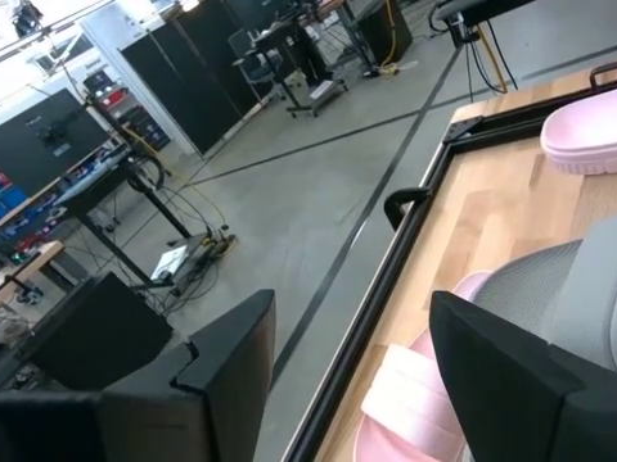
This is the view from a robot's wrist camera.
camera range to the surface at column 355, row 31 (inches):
156.6
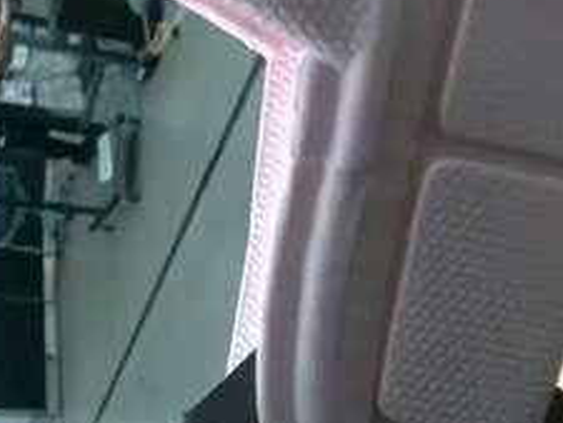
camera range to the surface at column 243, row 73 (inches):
128.7
